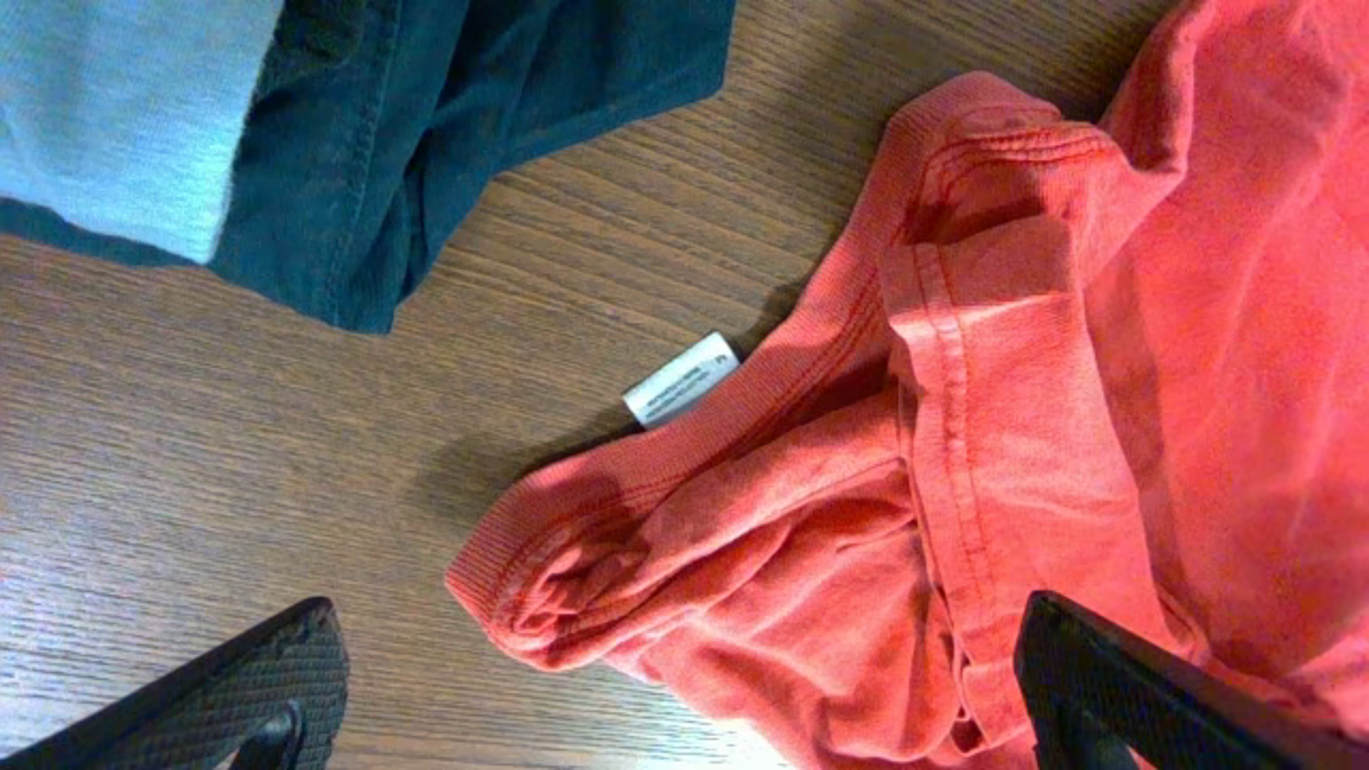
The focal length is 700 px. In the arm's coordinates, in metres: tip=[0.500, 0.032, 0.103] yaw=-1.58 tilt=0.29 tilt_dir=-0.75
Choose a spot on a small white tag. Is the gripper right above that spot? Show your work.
Small white tag: pixel (683, 379)
Going straight down, the gripper lands at: (611, 413)
Error right in the picture ≈ 0.021 m
Error up in the picture ≈ 0.009 m
Picture right, in the arm's axes = (cos(yaw), sin(yaw)) = (cos(-1.58), sin(-1.58)) = (-0.009, -1.000)
Picture up, in the arm's axes = (-sin(yaw), cos(yaw)) = (1.000, -0.009)
Move = error right × picture right + error up × picture up = 0.021 × (-0.009, -1.000) + 0.009 × (1.000, -0.009) = (0.009, -0.021) m
Target = tip + move = (0.500, 0.032) + (0.009, -0.021) = (0.509, 0.011) m
Length of the move = √(0.009² + (-0.021)²) = 0.023 m
Lined up (within 0.02 m)? 0.023 ≥ 0.02, so no
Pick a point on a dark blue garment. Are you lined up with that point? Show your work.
Dark blue garment: pixel (493, 129)
Going straight down, the gripper lands at: (611, 413)
Error right in the picture ≈ -0.026 m
Error up in the picture ≈ 0.073 m
Picture right, in the arm's axes = (cos(yaw), sin(yaw)) = (cos(-1.58), sin(-1.58)) = (-0.009, -1.000)
Picture up, in the arm's axes = (-sin(yaw), cos(yaw)) = (1.000, -0.009)
Move = error right × picture right + error up × picture up = -0.026 × (-0.009, -1.000) + 0.073 × (1.000, -0.009) = (0.073, 0.025) m
Target = tip + move = (0.500, 0.032) + (0.073, 0.025) = (0.573, 0.057) m
Length of the move = √(0.073² + 0.025²) = 0.077 m
Lined up (within 0.02 m)? 0.077 ≥ 0.02, so no
